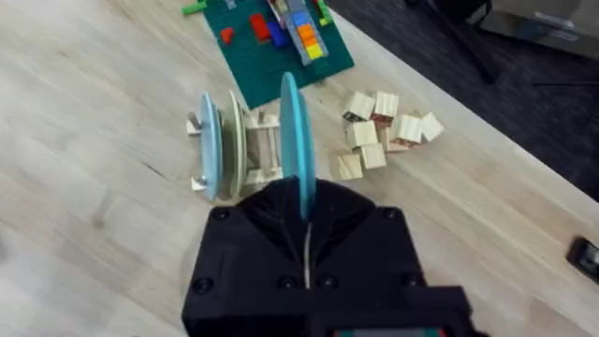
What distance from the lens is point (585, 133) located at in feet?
5.568

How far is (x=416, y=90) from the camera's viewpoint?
495 mm

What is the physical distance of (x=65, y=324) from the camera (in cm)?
37.6

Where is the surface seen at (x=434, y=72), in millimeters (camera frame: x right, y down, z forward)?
(601, -418, 1570)

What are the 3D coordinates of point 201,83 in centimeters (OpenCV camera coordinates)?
(-13.0, -10.2, 43.8)

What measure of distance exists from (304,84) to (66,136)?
295mm

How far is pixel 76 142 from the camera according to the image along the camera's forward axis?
40.2cm

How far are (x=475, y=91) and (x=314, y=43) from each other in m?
1.452

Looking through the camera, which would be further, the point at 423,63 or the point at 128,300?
the point at 423,63

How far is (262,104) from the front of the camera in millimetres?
448

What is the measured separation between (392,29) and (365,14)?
0.141m

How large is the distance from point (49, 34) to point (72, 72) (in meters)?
0.054

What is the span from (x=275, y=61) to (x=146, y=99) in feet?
0.559

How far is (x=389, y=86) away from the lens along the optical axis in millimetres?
488

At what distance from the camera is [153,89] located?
426mm

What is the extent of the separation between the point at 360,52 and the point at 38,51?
1.327 feet

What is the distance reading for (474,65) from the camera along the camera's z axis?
63.61 inches

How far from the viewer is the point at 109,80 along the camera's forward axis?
0.417m

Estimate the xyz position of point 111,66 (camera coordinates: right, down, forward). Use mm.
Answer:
(-235, -119, 420)

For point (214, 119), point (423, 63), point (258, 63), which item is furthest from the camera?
point (423, 63)

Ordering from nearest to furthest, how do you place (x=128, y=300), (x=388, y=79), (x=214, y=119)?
(x=214, y=119)
(x=128, y=300)
(x=388, y=79)

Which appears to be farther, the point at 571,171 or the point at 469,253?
the point at 571,171

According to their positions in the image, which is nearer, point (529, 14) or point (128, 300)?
point (128, 300)
